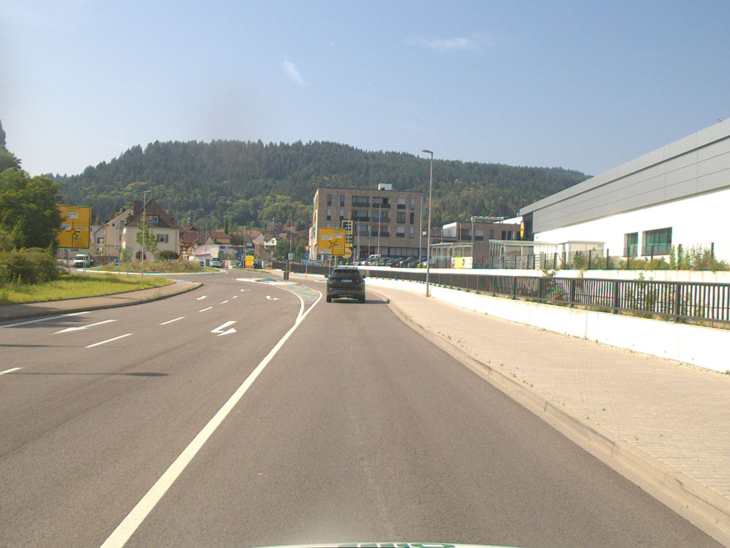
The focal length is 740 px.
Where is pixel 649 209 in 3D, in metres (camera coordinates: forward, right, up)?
(45.06, 17.29, 3.73)

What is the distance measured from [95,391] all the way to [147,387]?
2.11ft

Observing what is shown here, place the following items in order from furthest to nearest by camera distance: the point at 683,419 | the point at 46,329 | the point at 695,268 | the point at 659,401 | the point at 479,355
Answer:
the point at 695,268 > the point at 46,329 > the point at 479,355 > the point at 659,401 > the point at 683,419

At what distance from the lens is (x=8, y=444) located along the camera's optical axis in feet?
21.0

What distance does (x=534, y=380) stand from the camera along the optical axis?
9.94 m

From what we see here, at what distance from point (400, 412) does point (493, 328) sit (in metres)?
11.2

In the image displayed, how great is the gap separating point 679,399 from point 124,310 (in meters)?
22.5

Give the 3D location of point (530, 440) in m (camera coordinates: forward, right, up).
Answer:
(6.92, 1.55, -1.49)

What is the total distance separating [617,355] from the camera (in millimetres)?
13393

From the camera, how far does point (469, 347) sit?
1401cm

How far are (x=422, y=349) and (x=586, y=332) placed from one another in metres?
4.19

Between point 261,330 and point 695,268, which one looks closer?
point 261,330

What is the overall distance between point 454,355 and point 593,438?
22.4 ft

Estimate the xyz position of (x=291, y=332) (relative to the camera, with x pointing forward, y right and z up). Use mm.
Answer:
(18392, -1831, -1392)

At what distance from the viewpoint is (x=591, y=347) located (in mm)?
14656

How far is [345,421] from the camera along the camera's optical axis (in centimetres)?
756

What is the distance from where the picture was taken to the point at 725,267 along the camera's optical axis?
29569 mm

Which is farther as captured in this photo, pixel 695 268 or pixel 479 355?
pixel 695 268

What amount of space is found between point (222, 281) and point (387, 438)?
70.7 meters

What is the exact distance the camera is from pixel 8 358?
12.7 meters

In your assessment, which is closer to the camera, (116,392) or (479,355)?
(116,392)

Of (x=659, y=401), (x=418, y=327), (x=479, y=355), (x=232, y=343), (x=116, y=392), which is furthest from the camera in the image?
(x=418, y=327)

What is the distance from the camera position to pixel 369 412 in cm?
816
